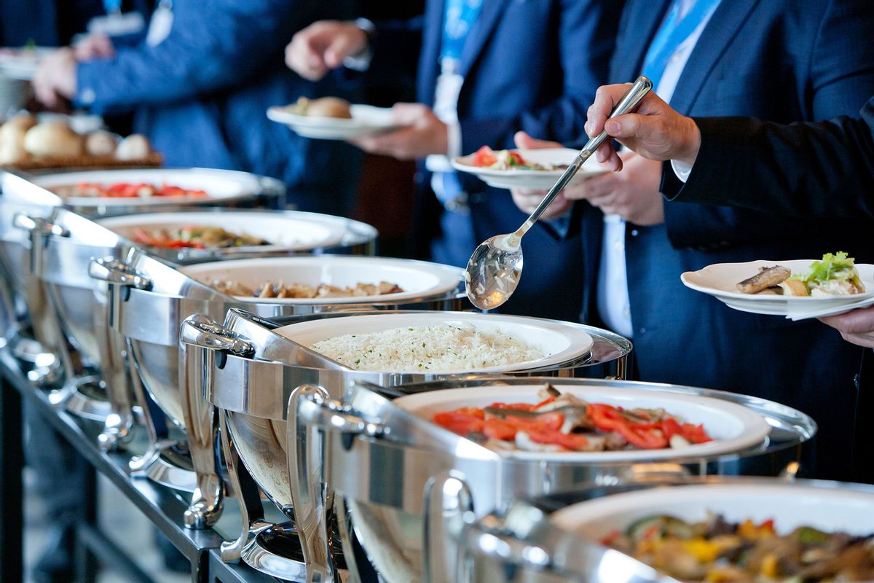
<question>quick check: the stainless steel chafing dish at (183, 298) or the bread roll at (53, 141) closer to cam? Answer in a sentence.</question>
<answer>The stainless steel chafing dish sits closer.</answer>
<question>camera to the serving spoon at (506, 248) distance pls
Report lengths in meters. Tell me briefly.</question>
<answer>Roughly 1.79 meters from the viewpoint.</answer>
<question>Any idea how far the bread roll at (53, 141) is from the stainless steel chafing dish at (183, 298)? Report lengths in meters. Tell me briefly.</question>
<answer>Best guess: 1.39 meters.</answer>
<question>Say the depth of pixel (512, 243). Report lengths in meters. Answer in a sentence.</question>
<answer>I'd say 1.79 meters.</answer>
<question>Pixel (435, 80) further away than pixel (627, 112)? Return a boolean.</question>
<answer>True</answer>
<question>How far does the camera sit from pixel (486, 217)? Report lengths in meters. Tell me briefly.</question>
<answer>Looks like 2.77 meters.</answer>
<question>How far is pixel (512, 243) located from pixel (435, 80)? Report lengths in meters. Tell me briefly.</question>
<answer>Around 1.29 meters, point to point.</answer>
